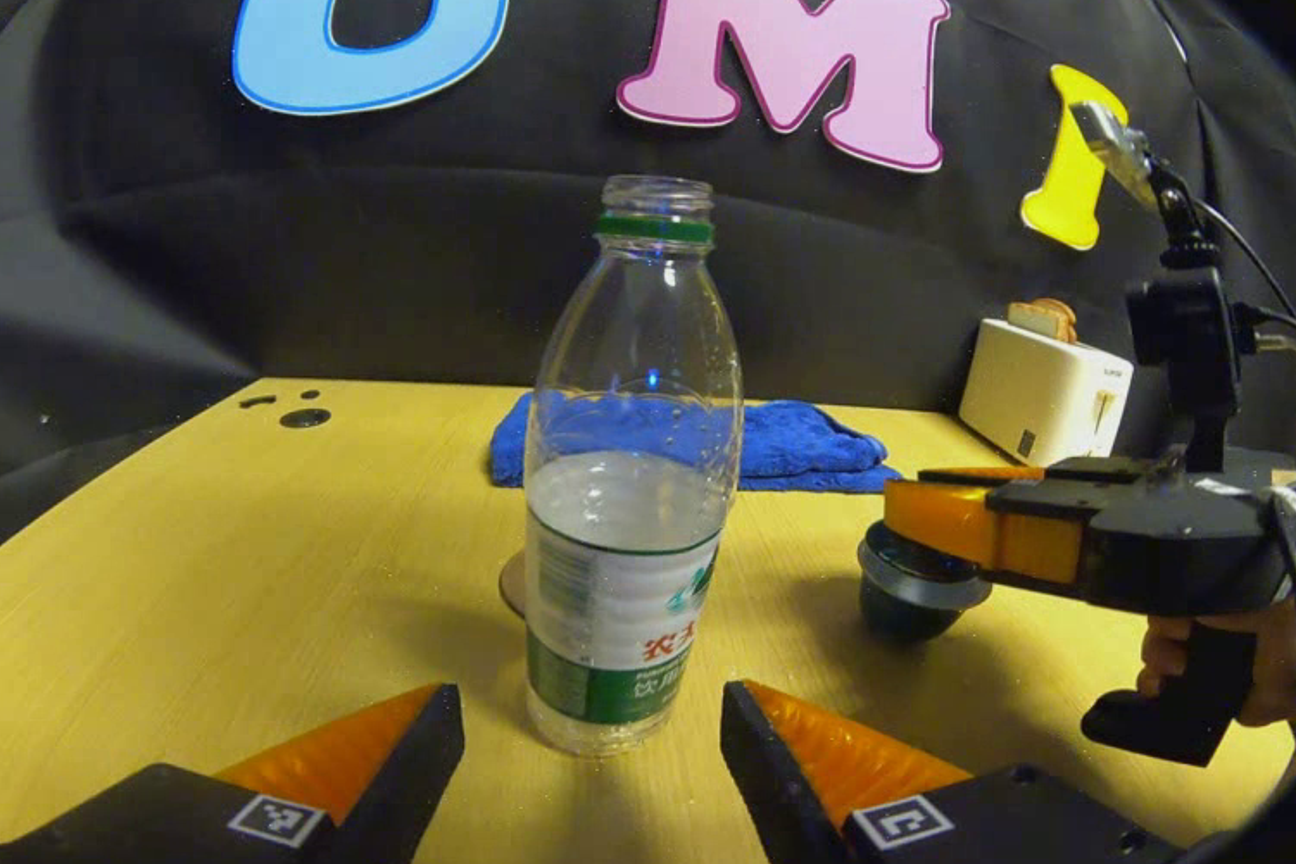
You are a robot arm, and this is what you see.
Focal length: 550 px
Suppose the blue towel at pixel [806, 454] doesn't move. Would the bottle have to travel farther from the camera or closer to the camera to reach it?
farther
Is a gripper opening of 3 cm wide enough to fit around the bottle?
no
